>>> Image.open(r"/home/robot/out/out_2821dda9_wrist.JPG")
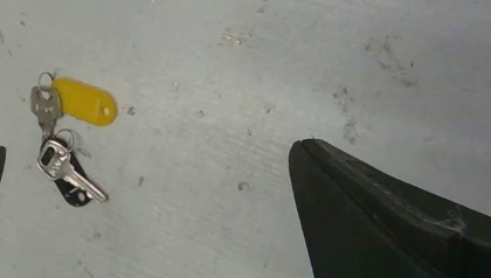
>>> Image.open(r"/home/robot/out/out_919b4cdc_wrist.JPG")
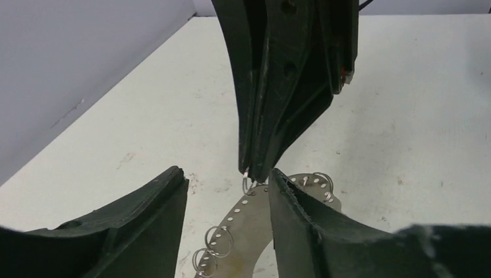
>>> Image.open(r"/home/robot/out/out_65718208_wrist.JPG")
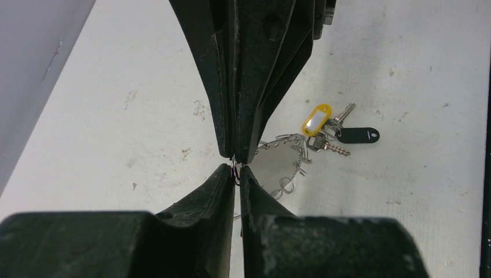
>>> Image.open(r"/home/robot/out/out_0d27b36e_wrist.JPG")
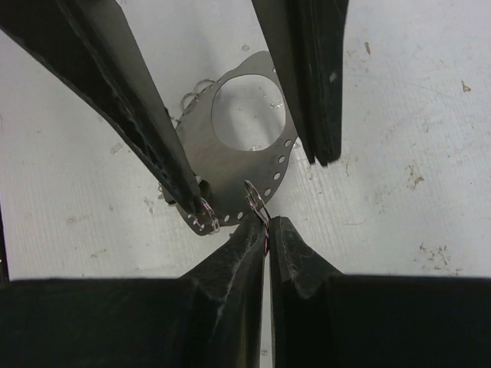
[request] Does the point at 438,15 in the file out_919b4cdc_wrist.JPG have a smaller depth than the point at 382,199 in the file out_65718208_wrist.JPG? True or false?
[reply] false
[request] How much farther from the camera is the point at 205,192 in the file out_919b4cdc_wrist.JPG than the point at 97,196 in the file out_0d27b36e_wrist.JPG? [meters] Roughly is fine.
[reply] 0.09 meters
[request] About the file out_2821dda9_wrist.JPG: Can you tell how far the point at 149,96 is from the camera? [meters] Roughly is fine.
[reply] 0.29 meters
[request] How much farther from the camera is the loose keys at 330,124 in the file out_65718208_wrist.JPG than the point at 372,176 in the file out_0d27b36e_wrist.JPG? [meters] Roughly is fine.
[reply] 0.04 meters
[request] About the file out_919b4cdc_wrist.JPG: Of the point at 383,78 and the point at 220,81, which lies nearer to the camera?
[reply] the point at 383,78
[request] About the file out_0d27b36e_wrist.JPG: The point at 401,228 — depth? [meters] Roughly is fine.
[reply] 0.26 meters
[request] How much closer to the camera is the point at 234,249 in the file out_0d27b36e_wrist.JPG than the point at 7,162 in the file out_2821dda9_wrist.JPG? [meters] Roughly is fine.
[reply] 0.23 meters
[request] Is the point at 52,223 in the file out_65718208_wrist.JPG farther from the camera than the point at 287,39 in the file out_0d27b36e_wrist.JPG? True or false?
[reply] false
